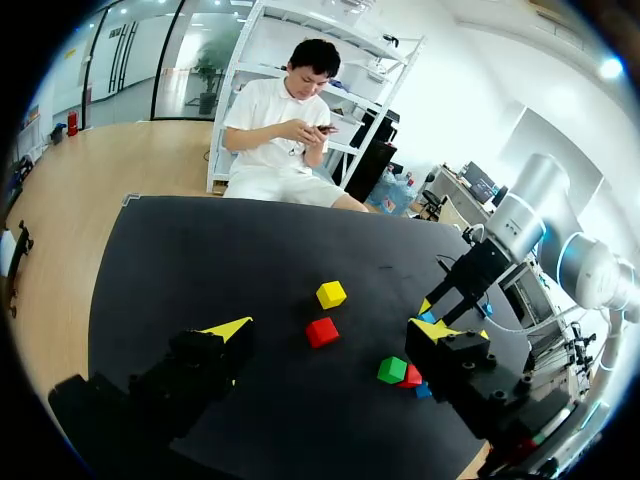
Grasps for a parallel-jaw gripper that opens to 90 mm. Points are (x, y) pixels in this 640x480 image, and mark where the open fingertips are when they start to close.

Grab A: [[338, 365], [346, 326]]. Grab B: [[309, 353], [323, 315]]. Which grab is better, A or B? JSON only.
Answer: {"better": "B", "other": "misses"}

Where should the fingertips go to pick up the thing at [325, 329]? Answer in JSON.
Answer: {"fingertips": [[308, 321], [328, 349]]}

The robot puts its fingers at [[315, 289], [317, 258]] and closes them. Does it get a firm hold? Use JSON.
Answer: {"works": false, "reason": "finger_hits_object"}

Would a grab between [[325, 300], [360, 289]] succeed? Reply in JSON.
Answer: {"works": false, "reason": "finger_hits_object"}

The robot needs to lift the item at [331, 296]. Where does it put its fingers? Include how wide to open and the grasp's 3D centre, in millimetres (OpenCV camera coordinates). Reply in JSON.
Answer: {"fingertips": [[327, 281], [331, 317]], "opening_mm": 66, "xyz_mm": [0, 85, 323]}

